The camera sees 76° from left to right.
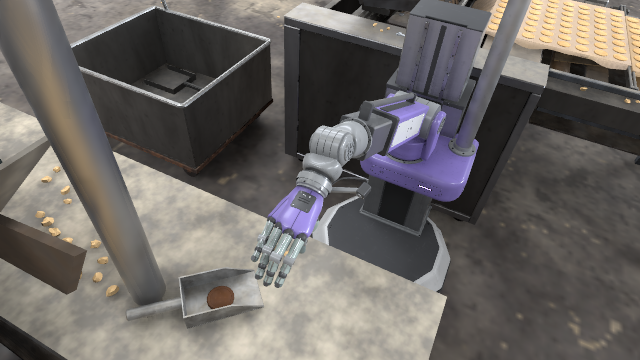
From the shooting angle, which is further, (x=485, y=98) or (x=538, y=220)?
(x=538, y=220)

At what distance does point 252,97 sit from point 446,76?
1388 millimetres

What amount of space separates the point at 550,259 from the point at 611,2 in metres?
4.186

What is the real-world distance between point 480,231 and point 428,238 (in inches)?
20.62

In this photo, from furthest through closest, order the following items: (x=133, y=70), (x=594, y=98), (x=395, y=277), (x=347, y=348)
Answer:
(x=133, y=70) → (x=594, y=98) → (x=395, y=277) → (x=347, y=348)

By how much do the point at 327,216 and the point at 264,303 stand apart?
104.3 centimetres

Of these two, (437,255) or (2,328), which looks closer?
(2,328)

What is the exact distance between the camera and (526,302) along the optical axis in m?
1.852

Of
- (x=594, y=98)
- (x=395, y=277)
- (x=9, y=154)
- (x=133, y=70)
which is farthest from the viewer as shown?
(x=133, y=70)

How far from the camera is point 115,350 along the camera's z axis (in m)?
0.743

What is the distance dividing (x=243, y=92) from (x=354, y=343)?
5.852ft

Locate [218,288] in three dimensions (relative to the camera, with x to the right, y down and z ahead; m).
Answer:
(-0.208, 0.222, 0.834)

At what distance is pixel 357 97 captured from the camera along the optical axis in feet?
6.286

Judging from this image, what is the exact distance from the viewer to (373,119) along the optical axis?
34.52 inches

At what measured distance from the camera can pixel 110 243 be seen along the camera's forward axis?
0.661 meters

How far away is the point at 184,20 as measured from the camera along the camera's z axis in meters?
2.542

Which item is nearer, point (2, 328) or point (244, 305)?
point (244, 305)

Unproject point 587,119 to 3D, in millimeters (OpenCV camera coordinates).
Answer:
(1027, -232, 1563)

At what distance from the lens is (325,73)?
191.3 cm

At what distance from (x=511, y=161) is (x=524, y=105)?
1.058 m

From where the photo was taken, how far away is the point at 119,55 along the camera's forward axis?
2473 millimetres

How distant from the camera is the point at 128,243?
0.673 meters

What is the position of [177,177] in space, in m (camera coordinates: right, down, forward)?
(-0.801, -0.014, 2.290)
